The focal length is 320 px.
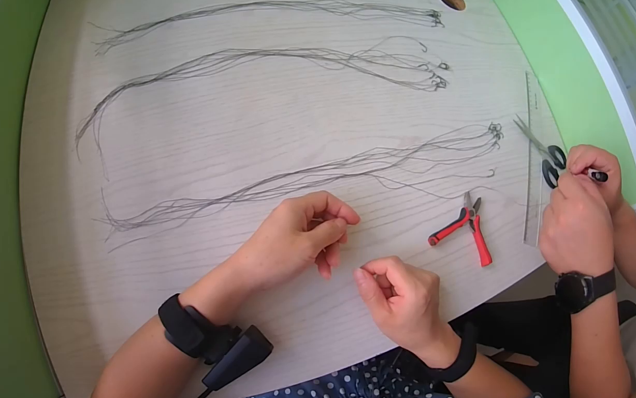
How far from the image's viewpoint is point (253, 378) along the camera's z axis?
0.278 meters

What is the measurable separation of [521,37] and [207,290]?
0.638 meters

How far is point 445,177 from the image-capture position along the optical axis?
0.364 metres

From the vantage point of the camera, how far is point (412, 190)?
349 mm

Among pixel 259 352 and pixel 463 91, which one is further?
pixel 463 91

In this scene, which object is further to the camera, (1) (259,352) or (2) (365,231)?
(2) (365,231)

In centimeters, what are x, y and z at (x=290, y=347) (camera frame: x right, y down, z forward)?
(-2.9, 14.8, 29.3)

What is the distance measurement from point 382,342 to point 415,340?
0.045 m

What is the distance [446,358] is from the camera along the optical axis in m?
0.276

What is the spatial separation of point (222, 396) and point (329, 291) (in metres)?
0.158

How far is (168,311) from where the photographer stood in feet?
0.732

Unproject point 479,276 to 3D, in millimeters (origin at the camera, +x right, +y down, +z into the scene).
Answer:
(195, 98, 347)

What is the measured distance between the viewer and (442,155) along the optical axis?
367mm

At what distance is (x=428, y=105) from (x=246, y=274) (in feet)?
0.982

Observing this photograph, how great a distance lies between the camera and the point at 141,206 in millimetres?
283

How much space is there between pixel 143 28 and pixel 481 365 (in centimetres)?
56.0

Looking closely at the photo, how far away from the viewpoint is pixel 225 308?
0.779 ft

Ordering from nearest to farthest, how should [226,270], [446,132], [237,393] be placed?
1. [226,270]
2. [237,393]
3. [446,132]

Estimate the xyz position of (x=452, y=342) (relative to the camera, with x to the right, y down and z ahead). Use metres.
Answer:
(0.137, 0.153, 0.287)

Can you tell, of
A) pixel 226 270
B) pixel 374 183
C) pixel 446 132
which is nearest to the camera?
pixel 226 270

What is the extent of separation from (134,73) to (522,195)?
20.88 inches

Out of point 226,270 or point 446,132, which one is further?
point 446,132

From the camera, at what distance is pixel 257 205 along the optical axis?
0.310 meters
